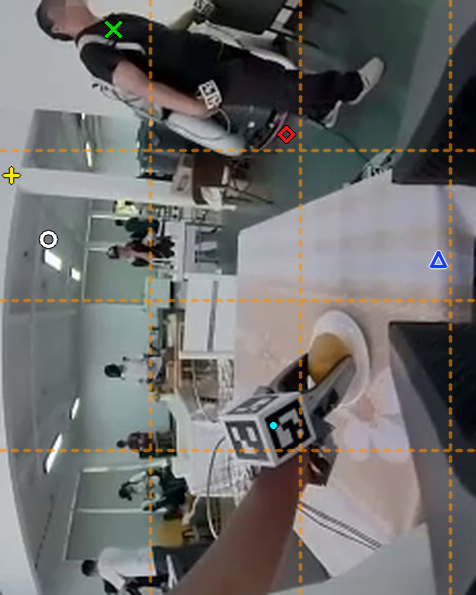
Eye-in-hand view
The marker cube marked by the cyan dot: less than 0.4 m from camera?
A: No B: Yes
B
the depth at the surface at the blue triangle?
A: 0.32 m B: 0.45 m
A
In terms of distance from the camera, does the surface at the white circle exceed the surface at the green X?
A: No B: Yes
B
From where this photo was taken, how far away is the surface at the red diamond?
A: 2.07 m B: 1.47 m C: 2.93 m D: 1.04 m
A
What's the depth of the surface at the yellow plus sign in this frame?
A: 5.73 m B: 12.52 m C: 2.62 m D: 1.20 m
C
